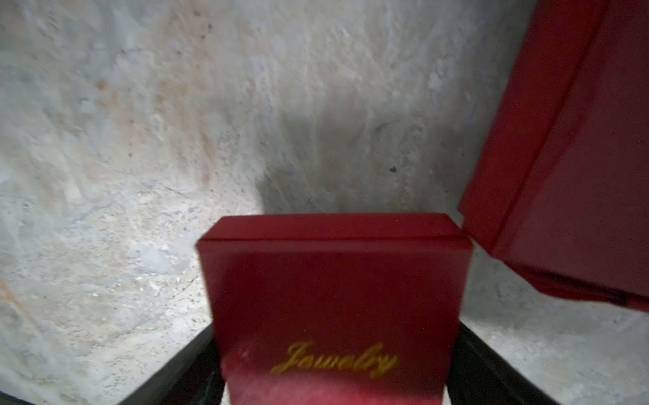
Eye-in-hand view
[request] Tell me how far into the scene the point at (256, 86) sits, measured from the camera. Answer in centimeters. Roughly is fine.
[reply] 9
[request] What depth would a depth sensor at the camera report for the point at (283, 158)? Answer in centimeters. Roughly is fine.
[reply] 9
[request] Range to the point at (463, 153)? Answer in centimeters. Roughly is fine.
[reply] 9
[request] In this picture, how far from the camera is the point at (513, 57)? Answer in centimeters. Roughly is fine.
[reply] 8
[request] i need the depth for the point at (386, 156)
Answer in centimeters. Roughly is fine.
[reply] 9
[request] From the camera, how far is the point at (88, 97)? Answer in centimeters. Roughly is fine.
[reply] 10
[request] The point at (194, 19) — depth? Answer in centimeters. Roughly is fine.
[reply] 8
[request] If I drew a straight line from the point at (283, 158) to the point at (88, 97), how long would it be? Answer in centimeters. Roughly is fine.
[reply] 9
